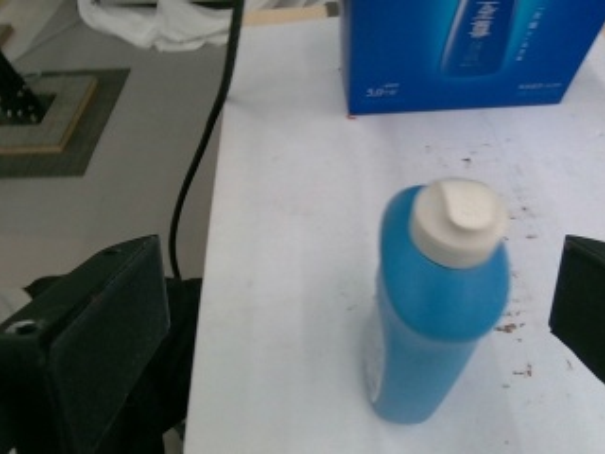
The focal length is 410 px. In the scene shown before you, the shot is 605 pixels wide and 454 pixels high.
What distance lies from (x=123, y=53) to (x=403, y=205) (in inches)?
77.14

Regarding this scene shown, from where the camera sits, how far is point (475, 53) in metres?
0.40

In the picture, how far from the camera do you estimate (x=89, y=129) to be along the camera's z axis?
1507 millimetres

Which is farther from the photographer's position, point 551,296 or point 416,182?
point 416,182

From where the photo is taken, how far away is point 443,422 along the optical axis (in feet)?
0.89

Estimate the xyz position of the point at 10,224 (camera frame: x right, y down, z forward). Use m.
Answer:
(-0.881, -0.009, 1.274)

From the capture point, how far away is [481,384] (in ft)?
0.93

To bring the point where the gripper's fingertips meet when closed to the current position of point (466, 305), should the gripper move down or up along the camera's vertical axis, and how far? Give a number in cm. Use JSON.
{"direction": "down", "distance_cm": 2.2}

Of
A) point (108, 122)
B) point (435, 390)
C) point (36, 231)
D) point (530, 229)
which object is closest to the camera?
point (435, 390)

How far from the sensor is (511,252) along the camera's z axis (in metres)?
0.34

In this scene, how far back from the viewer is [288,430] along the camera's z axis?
0.28 m

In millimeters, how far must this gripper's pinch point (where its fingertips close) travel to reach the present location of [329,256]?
246

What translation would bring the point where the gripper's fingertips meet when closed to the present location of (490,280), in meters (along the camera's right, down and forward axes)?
(0.056, 0.014, 0.037)

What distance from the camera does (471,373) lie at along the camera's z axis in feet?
0.95

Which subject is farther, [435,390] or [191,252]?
[191,252]

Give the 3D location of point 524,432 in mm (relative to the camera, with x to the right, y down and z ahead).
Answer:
(147, 136, 264)

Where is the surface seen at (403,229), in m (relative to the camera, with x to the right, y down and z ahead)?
(0.040, 0.001, 0.161)

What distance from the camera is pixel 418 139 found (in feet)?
1.43

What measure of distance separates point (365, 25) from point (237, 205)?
208mm

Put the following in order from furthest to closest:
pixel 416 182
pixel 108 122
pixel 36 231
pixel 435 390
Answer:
pixel 108 122
pixel 36 231
pixel 416 182
pixel 435 390

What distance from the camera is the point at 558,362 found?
0.29 m

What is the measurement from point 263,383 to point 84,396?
24.9 cm

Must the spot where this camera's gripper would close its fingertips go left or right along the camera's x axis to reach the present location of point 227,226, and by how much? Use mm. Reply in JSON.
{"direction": "left", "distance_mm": 82}

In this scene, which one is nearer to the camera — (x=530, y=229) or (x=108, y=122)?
(x=530, y=229)

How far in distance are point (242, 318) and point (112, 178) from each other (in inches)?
47.11

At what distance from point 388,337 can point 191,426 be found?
0.17 meters

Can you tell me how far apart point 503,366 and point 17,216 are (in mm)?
1429
